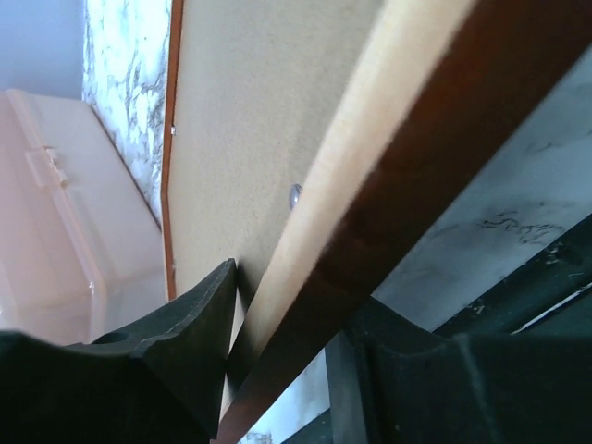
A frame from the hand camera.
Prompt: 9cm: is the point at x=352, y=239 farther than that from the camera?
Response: No.

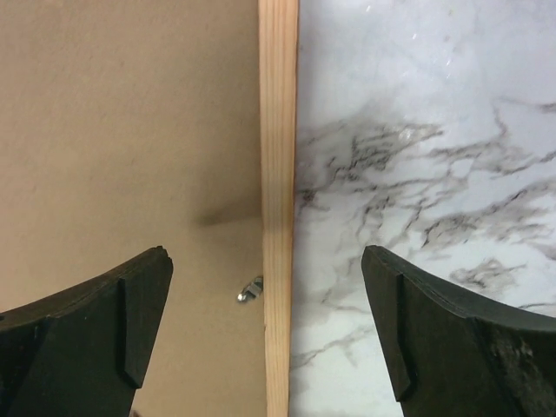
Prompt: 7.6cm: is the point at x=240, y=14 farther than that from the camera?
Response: Yes.

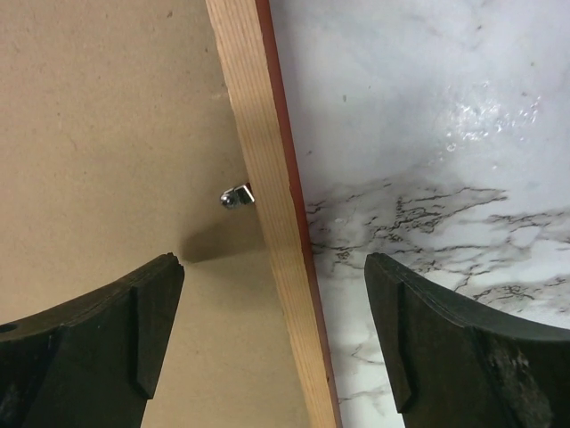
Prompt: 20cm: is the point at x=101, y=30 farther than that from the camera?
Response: No.

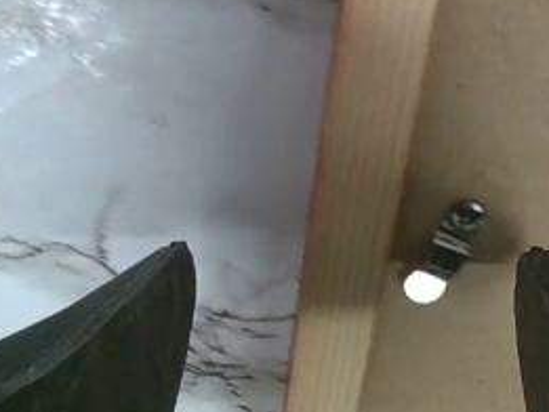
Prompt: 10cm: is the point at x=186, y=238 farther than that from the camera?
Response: Yes.

